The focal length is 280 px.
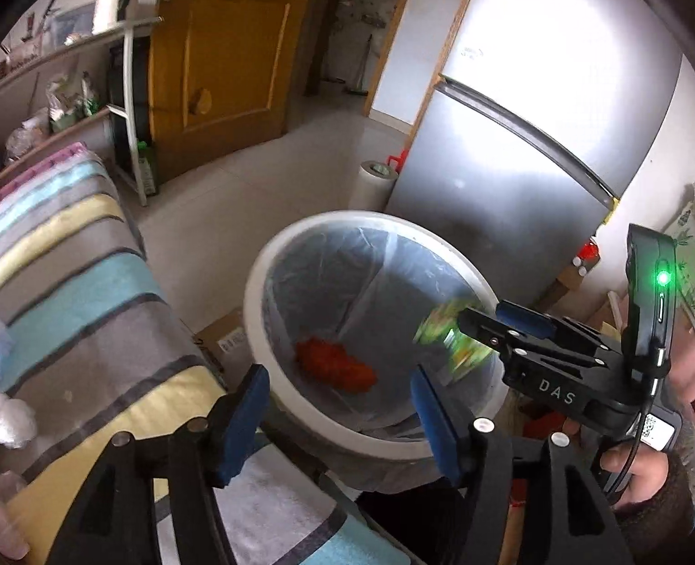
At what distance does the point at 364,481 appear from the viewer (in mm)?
205

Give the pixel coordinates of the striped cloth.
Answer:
(82, 301)

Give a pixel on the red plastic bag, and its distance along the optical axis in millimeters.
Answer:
(336, 364), 348 millimeters

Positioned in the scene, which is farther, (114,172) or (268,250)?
(114,172)

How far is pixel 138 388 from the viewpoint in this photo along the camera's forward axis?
0.332ft

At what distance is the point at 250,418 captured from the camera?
87mm

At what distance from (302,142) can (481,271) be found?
128.4 centimetres

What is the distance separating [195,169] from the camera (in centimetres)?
108.6

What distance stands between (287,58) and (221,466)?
1.583 m

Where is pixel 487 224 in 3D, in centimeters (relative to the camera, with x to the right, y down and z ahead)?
(33.0, -14.0, 59.8)

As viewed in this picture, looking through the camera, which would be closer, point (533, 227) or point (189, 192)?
point (533, 227)

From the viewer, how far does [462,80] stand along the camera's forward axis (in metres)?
0.449

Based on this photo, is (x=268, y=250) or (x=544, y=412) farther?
(x=544, y=412)

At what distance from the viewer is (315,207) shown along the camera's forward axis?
1.100m

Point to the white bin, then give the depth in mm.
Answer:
(269, 274), 225 mm

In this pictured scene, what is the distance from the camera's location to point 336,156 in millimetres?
1464

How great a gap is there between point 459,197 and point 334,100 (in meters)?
2.470

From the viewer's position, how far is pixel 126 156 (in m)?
0.808

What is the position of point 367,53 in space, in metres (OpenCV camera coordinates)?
(0.269, -2.815, 2.605)

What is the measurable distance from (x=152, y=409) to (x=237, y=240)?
2.804 feet
